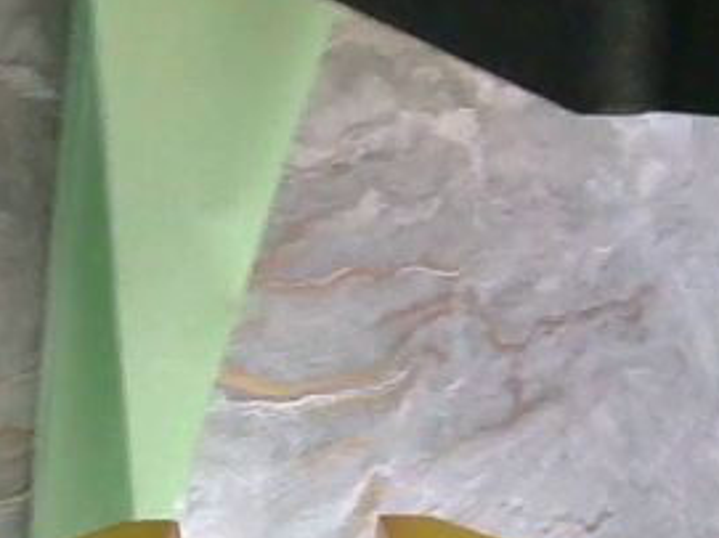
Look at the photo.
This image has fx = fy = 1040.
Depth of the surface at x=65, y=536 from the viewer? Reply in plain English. Approximately 13.8 centimeters.
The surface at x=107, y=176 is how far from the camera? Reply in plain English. Maybe 13.4 centimeters.
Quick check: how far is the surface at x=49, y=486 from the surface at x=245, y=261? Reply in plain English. It's about 4.3 centimeters.
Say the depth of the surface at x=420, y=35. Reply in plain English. The depth is 9.6 centimeters.
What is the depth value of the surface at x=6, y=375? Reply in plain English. Depth: 12.8 centimeters.
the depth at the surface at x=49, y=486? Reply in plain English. 13.5 centimeters from the camera.
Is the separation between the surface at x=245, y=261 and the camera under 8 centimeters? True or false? false
